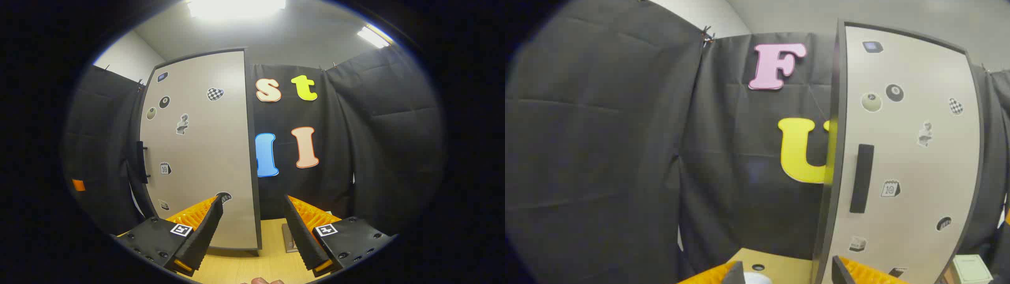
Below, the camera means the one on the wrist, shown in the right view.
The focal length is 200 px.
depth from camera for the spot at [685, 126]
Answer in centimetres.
The spot at [685, 126] lies at roughly 102.6 centimetres from the camera.
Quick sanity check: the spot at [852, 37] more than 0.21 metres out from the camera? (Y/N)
Y
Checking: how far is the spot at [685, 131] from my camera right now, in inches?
The range from the camera to the spot at [685, 131] is 40.1 inches.
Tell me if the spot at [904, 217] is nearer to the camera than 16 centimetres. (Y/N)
N
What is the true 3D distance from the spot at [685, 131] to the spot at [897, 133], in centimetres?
The spot at [685, 131] and the spot at [897, 133] sit about 95.7 centimetres from each other.
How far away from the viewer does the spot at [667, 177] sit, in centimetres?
The spot at [667, 177] lies at roughly 90.7 centimetres from the camera.
